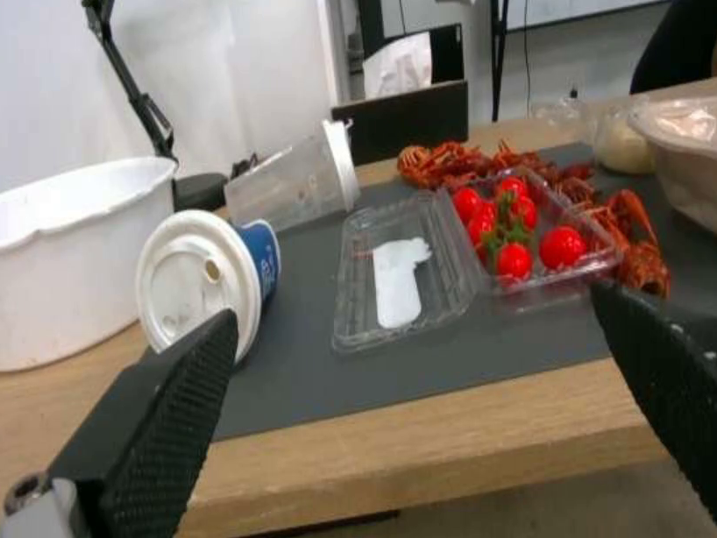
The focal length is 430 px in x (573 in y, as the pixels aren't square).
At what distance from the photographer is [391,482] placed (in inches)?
8.76

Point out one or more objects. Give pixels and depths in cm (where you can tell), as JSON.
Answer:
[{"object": "blue-and-white cup", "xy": [205, 284], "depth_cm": 29.5}, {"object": "tomato tray", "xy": [525, 240]}]

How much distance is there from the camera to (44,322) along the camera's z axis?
364mm

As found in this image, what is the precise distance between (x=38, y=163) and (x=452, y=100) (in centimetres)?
79.0

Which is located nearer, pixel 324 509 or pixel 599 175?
pixel 324 509

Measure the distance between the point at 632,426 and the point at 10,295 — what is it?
1.435 ft

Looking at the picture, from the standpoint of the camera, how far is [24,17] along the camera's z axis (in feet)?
2.536

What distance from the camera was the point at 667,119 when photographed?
0.406 m

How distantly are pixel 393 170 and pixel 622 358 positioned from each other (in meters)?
0.582

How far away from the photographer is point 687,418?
82mm

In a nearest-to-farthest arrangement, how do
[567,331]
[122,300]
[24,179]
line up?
[567,331] < [122,300] < [24,179]

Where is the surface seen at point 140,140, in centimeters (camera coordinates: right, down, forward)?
(-41.7, -18.5, 83.7)

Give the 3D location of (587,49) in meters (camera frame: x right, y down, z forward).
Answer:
(1.471, -1.058, 2.688)

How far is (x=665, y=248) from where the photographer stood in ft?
1.121

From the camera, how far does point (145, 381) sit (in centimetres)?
8.6

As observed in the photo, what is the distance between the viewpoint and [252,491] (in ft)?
0.750

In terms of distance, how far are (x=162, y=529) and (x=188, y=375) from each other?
0.075ft

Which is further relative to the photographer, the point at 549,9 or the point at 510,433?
the point at 549,9
